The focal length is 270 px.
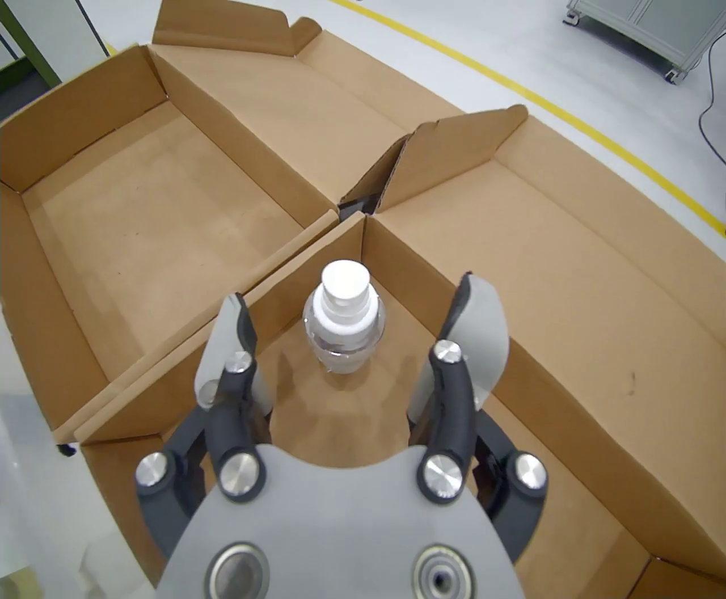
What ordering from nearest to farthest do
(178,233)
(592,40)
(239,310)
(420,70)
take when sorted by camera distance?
1. (239,310)
2. (178,233)
3. (420,70)
4. (592,40)

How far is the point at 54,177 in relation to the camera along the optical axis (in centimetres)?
28.4

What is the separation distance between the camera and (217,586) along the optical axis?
4.2 cm

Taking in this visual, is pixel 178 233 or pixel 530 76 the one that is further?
pixel 530 76

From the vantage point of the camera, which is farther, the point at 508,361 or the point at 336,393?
the point at 336,393

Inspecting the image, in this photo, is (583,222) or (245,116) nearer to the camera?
(245,116)

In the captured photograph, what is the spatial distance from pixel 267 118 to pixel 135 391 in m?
0.226

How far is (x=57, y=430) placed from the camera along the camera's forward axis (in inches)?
5.35

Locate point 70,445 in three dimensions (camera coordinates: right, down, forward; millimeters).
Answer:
(-157, 88, 142)

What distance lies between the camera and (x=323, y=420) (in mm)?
198

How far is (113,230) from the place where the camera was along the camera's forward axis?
0.258 metres

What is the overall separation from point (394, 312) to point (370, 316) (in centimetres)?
12.3

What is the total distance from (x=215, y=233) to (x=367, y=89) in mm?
283

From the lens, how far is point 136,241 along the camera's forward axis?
0.253 metres

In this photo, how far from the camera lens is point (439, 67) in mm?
1411

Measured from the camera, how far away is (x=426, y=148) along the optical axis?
0.588ft

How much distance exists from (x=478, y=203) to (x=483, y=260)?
0.071 meters

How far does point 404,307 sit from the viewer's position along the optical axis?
9.00 inches

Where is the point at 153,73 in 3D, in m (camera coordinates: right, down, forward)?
(-0.224, -0.250, 0.293)

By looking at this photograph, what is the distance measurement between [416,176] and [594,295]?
0.169 metres

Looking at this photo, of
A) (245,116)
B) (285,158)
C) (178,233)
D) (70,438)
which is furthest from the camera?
(178,233)

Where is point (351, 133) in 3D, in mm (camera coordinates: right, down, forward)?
(1, -157, 267)

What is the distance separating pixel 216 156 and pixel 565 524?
44.4 cm
